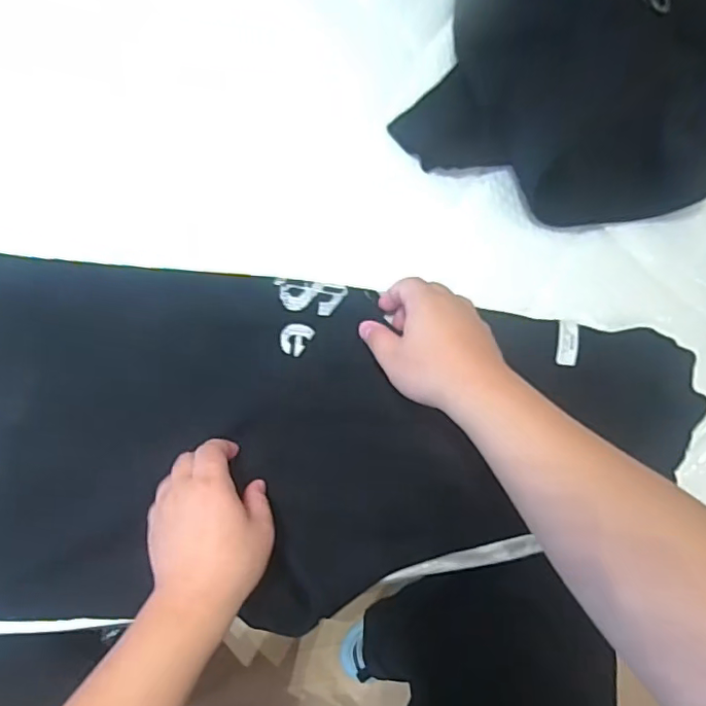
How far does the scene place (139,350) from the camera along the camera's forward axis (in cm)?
47.3

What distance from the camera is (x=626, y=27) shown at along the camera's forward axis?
1.851 ft

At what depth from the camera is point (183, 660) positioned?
311 mm

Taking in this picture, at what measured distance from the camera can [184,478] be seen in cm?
39.1

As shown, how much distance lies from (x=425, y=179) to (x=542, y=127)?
104 millimetres

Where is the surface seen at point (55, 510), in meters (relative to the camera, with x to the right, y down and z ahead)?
(-0.242, 0.128, 0.427)

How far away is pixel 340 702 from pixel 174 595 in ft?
2.272

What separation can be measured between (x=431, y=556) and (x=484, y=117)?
1.269 feet

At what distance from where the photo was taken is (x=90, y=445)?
446 millimetres

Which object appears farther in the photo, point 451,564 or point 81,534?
point 451,564

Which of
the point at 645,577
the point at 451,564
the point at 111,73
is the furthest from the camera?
the point at 111,73

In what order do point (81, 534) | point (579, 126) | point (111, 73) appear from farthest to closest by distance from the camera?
point (111, 73) → point (579, 126) → point (81, 534)

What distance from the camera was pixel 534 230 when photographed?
575mm

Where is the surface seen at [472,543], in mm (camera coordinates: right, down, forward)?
(99, 164, 471)

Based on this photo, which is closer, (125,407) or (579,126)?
(125,407)

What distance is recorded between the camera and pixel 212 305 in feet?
1.598

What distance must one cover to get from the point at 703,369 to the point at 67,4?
70.8 cm

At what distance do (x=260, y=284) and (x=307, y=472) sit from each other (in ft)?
0.532

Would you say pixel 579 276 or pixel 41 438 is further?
pixel 579 276

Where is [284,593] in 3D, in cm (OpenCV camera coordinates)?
(-5.8, 20.0, 44.3)

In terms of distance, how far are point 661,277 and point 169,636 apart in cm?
53.5

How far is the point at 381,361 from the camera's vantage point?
1.463ft

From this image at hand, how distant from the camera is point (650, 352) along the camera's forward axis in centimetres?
53.7
